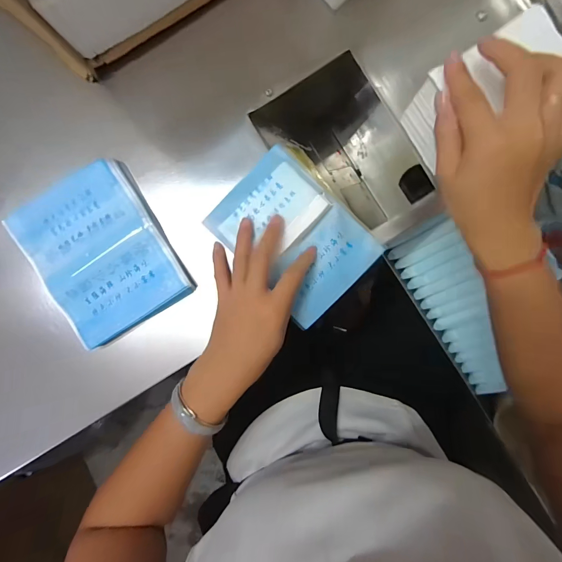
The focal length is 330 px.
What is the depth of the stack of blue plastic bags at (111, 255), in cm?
34.3
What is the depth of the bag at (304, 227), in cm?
34.0
